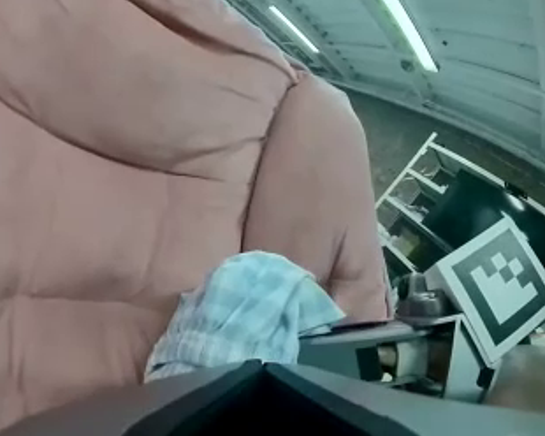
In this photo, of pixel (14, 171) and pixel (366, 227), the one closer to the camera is pixel (14, 171).
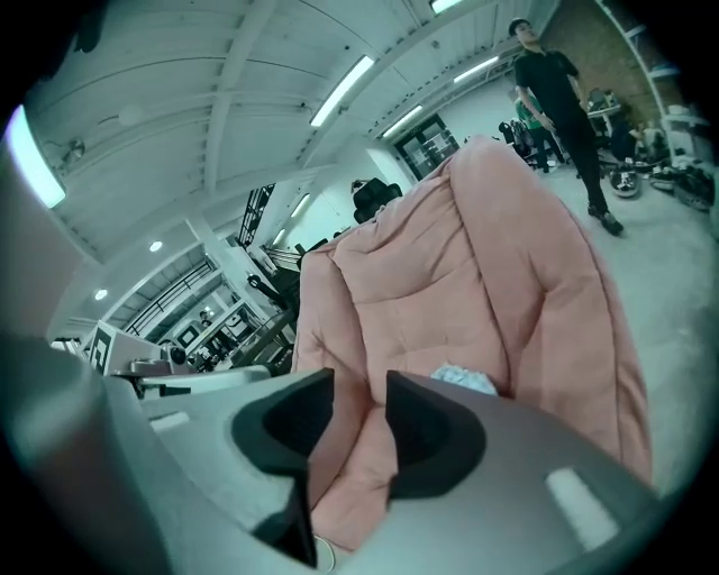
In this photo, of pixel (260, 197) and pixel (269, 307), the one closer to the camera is pixel (269, 307).
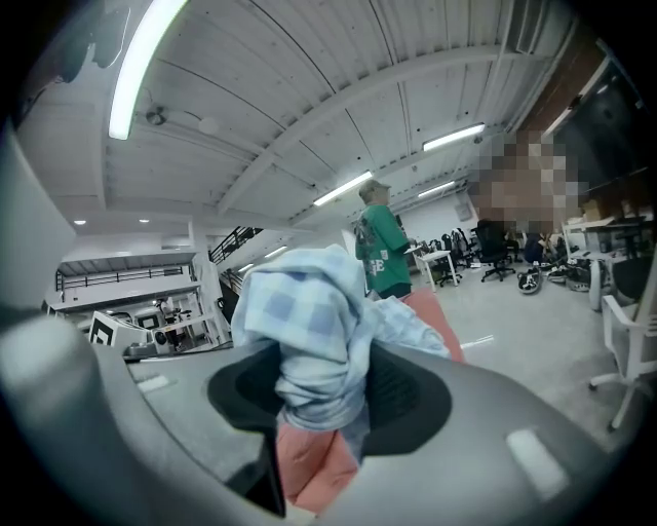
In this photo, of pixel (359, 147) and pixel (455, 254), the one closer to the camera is pixel (359, 147).
